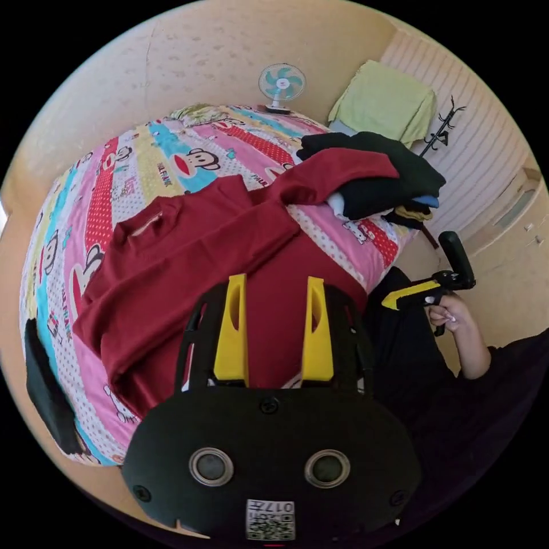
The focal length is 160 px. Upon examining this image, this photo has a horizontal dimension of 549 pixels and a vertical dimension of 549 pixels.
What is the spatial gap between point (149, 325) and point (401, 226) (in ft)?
2.885

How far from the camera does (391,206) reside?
414mm

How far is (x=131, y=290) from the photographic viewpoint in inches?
9.22

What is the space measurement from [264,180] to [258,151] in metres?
0.232

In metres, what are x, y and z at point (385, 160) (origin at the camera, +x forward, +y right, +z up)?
(0.345, 0.330, 0.363)

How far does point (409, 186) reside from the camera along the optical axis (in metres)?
0.370

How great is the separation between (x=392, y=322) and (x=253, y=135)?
41.04 inches

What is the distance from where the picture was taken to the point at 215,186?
1.241 ft

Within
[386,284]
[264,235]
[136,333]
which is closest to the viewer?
[136,333]

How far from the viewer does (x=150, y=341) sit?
0.208 meters

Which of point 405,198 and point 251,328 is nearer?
point 251,328

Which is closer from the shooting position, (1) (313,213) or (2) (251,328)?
(2) (251,328)

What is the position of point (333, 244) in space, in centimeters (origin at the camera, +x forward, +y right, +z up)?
(40.3, 14.7, 9.3)

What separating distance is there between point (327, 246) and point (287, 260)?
12.5 centimetres

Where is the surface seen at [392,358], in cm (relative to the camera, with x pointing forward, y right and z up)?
(37.6, 34.5, -23.5)

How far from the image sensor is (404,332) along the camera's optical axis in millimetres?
383

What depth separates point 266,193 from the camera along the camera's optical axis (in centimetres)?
43.6

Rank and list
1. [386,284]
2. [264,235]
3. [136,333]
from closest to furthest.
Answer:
[136,333] < [264,235] < [386,284]

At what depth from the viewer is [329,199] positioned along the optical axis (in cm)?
45.8

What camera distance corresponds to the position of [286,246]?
0.360m

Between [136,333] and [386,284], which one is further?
[386,284]

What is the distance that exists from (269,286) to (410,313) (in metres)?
0.450

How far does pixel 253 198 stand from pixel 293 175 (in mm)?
151
